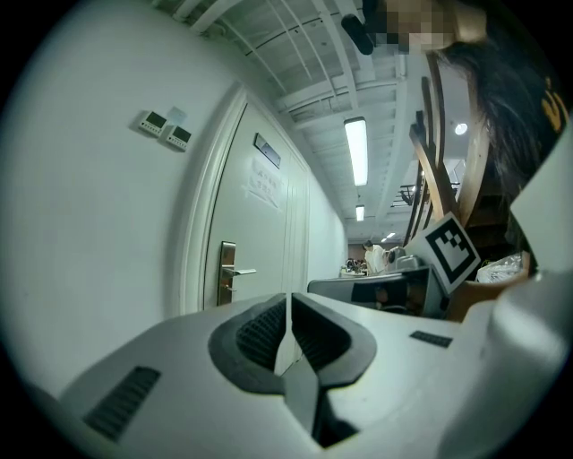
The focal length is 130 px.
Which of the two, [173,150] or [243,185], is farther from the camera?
[243,185]

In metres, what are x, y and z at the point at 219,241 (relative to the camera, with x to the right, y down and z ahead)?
(-0.279, 0.053, 0.522)

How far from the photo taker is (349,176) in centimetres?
224.4

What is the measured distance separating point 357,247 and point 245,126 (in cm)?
467.7

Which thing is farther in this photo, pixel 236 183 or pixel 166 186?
pixel 236 183

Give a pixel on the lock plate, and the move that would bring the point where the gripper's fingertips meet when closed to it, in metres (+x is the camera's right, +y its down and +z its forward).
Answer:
(225,276), offset (-0.268, 0.147, 0.409)

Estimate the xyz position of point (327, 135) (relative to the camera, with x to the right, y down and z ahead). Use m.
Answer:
(0.502, -1.172, 1.471)

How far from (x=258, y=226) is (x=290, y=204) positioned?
421 mm

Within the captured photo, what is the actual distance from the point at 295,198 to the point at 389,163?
72.45 inches

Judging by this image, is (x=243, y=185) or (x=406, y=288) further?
(x=243, y=185)

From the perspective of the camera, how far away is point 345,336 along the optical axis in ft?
0.173

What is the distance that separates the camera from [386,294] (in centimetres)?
10.3

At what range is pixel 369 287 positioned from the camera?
11.1 cm

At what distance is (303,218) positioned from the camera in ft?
4.150

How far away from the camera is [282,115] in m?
1.047

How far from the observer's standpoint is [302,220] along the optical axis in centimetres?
124.1

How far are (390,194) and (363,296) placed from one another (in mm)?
3096

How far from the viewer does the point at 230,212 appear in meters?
0.577
